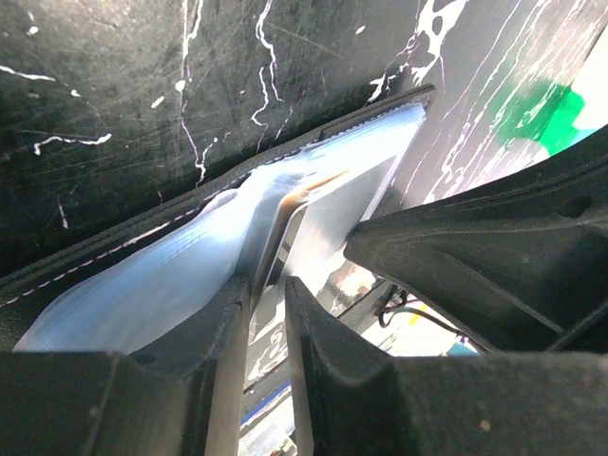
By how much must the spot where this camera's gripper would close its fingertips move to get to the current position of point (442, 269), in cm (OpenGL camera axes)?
(6.7, 0.3, -1.2)

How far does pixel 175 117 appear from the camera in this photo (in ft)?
0.265

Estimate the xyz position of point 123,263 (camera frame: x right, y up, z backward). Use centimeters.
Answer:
(-4.2, -0.8, -9.1)

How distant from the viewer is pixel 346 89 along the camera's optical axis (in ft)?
0.398

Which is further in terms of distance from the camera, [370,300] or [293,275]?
[370,300]

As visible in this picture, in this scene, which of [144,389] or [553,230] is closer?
[144,389]

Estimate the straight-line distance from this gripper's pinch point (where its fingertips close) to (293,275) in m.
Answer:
0.011

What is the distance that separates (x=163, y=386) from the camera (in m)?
0.042

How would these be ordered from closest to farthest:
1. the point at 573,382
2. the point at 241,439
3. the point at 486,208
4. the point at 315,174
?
the point at 573,382 < the point at 315,174 < the point at 486,208 < the point at 241,439

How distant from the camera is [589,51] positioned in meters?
0.366

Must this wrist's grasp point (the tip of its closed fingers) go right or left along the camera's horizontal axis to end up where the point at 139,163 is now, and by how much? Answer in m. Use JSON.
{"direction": "left", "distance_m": 0.019}

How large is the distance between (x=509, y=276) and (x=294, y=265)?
77 millimetres

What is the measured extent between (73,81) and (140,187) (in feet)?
0.095

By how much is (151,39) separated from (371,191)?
10.6 cm

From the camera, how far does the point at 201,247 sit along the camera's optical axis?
109 millimetres

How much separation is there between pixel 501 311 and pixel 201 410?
137 millimetres

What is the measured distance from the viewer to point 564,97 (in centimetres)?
42.7

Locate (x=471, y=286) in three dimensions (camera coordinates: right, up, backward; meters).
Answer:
(0.063, -0.022, -0.160)

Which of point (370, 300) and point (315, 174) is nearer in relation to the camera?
point (315, 174)

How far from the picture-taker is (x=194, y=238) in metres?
0.104

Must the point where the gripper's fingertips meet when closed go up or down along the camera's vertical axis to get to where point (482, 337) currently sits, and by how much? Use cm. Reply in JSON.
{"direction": "down", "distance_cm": 2.2}

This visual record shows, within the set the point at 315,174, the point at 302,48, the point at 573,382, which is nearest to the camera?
the point at 573,382

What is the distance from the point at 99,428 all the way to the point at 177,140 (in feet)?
0.216

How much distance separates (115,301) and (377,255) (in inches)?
4.11

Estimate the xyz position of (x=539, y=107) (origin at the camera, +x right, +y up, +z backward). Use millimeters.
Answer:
(204, 105, -374)

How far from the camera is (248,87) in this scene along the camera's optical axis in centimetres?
9.1

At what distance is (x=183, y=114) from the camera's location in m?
0.082
